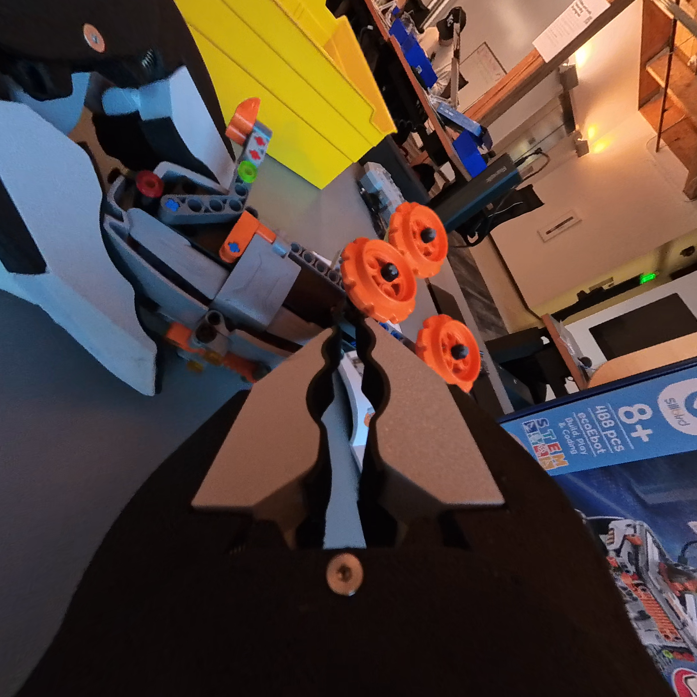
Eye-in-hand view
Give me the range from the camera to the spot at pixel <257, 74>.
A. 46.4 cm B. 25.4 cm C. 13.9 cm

B

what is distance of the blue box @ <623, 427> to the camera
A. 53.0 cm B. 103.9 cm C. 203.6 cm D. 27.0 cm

D

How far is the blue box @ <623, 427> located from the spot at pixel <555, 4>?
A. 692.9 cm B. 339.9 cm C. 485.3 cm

A

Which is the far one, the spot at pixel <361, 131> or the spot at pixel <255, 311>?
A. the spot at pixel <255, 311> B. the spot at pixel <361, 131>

B

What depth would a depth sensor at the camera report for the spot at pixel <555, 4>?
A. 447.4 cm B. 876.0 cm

A

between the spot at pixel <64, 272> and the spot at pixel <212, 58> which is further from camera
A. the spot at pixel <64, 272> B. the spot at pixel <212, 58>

B

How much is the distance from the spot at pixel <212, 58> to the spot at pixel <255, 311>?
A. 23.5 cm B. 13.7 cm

A

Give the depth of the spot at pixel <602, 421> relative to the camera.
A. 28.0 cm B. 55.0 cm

A

